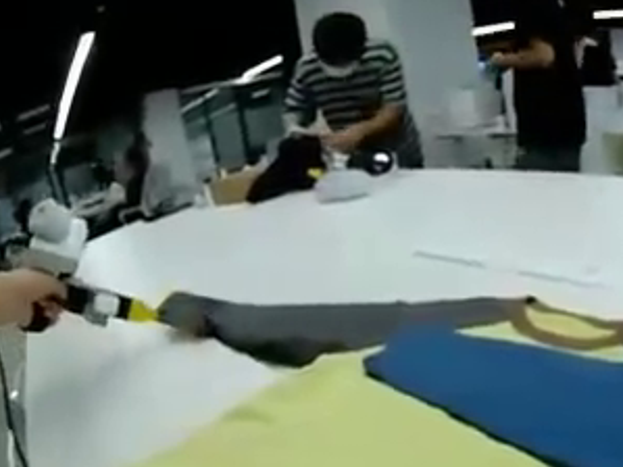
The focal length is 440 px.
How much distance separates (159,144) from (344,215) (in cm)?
467.9

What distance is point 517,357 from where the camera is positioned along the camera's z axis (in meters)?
0.291

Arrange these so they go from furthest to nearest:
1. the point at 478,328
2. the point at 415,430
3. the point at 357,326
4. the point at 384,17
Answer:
the point at 384,17 > the point at 357,326 > the point at 478,328 > the point at 415,430

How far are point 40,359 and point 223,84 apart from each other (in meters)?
4.766

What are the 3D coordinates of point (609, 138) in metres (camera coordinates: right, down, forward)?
(1.560, -0.576, 1.961)

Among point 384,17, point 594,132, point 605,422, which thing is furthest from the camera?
point 384,17

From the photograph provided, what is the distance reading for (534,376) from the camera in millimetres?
264

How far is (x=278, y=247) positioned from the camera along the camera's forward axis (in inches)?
32.93

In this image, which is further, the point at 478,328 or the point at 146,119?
the point at 146,119

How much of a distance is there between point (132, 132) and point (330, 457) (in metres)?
5.340

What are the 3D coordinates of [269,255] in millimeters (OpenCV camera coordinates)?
(-76, 39, 803)

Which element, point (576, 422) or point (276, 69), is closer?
point (576, 422)

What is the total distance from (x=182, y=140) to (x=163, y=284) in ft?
15.532

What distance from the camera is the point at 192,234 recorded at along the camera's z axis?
1196 millimetres

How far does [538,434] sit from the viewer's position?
21.5cm

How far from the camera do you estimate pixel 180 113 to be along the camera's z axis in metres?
5.131

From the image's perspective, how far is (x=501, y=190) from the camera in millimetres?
880

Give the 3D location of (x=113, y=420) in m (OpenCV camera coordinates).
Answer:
(-0.206, 0.171, 0.381)

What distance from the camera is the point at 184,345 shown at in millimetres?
500

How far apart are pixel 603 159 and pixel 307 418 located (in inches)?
90.52

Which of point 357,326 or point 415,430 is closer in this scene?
point 415,430

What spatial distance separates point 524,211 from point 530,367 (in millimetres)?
505

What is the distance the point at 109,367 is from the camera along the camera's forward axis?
49.8 centimetres
